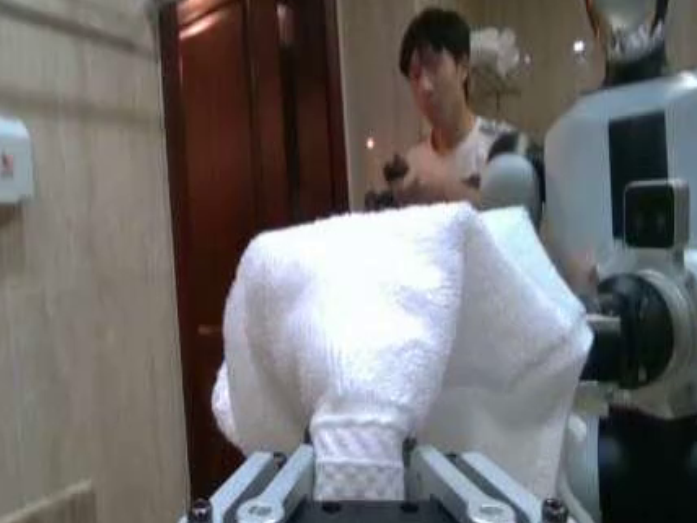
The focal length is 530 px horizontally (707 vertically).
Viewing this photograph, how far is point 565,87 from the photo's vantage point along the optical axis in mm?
2632

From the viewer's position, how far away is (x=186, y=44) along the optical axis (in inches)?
84.03

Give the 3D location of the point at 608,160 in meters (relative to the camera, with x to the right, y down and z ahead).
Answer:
(0.398, -0.116, 0.820)

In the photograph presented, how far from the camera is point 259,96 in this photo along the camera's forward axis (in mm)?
1982

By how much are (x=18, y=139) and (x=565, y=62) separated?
2.430m

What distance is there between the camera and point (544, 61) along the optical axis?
264.2 centimetres

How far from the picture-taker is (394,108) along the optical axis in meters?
1.891

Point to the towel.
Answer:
(399, 334)

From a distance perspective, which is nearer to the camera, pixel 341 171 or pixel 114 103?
pixel 114 103

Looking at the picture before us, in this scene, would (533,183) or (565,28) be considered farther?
(565,28)

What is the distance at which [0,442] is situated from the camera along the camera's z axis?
0.886 meters

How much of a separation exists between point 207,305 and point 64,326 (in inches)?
43.76

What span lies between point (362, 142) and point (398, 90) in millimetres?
189

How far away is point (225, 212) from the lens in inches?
81.74

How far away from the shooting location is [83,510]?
1.010 metres

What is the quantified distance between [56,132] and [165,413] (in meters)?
0.508

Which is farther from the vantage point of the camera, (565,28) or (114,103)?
(565,28)

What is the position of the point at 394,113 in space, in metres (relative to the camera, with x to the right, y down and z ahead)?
(0.165, -0.397, 1.892)
